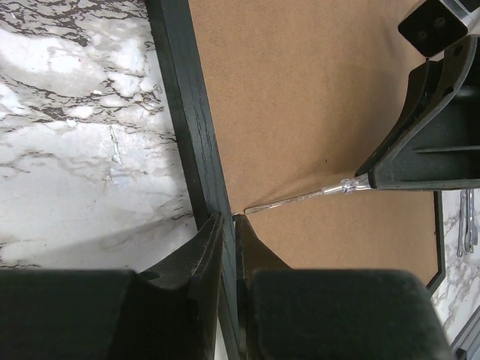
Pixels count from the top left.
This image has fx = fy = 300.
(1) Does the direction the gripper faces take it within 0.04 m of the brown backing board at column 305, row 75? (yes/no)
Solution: No
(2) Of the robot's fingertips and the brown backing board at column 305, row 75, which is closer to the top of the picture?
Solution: The brown backing board at column 305, row 75
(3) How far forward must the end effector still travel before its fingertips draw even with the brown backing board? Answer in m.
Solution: 0.110
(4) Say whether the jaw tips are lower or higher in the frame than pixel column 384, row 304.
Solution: Higher
